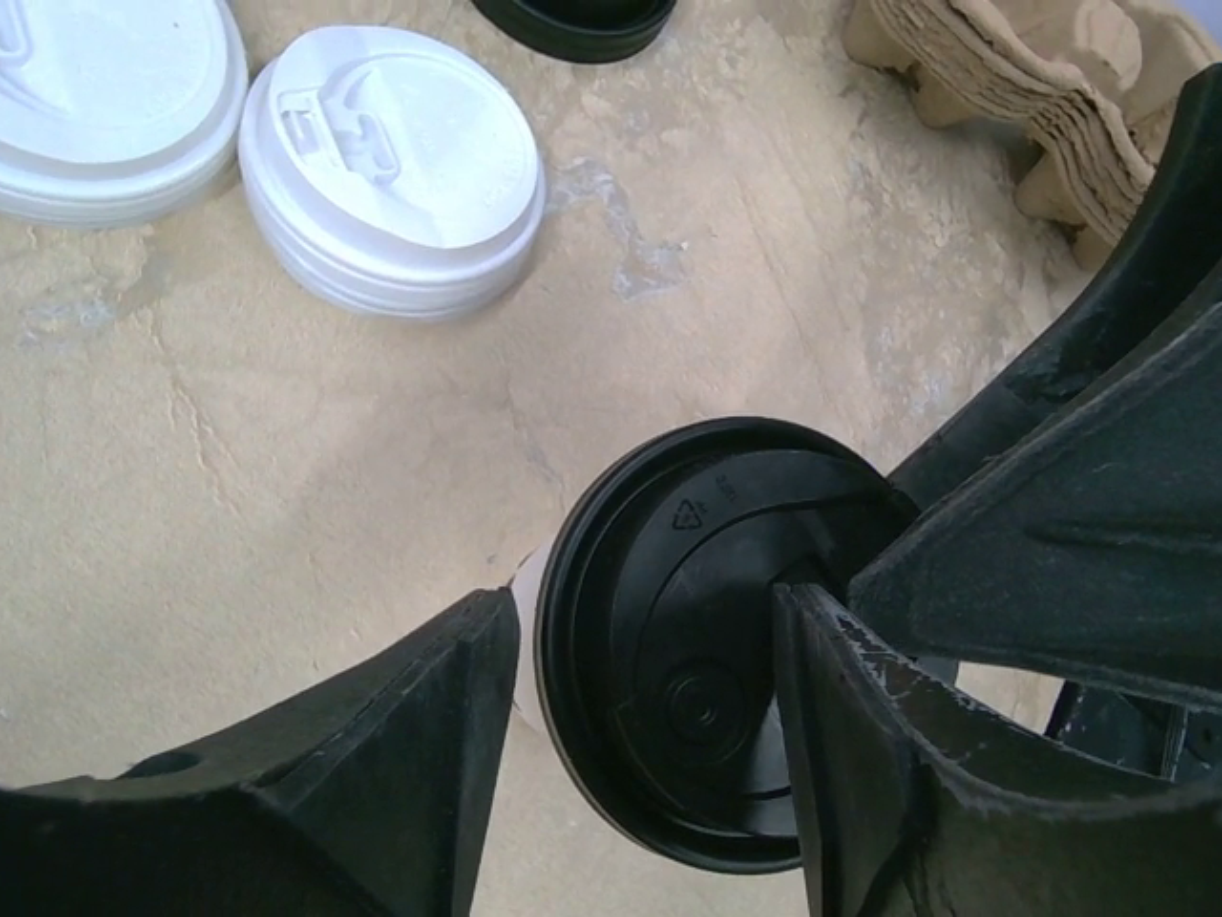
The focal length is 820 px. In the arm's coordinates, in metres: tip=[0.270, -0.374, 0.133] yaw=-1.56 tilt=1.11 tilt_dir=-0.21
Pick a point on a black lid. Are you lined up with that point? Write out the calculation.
Black lid: at (741, 507)
Where the gripper would land if lowered straight down: (647, 605)
Offset right in the picture: about 0.016 m
Offset up in the picture: about 0.018 m
Picture right, in the arm's axes = (cos(yaw), sin(yaw)) = (cos(-1.56), sin(-1.56)) = (0.011, -1.000)
Picture up, in the arm's axes = (-sin(yaw), cos(yaw)) = (1.000, 0.011)
Move = offset right * picture right + offset up * picture up = 0.016 * (0.011, -1.000) + 0.018 * (1.000, 0.011) = (0.018, -0.016) m
Target = tip + move = (0.270, -0.374) + (0.018, -0.016) = (0.288, -0.390) m
Length of the move = sqrt(0.018^2 + (-0.016)^2) = 0.024 m
Lined up (within 0.02 m)? 0.024 >= 0.02, so no
